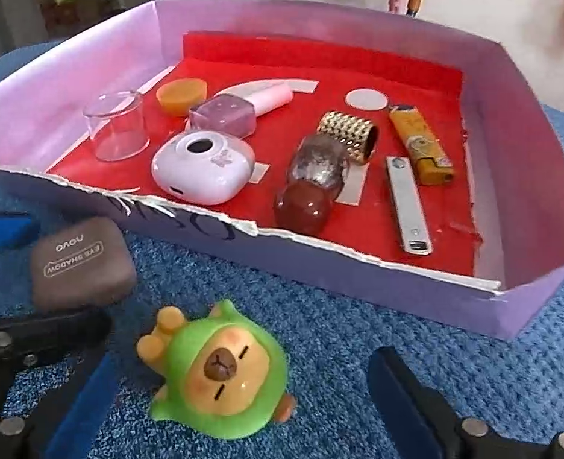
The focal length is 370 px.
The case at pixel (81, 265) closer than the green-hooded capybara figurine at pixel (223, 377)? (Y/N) N
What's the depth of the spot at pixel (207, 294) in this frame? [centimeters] 15.0 centimeters
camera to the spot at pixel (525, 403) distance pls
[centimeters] 11.5 centimeters
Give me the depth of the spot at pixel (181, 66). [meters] 0.309 meters
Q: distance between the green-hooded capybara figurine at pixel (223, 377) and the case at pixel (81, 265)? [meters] 0.083 meters
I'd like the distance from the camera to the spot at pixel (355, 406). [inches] 4.7 inches
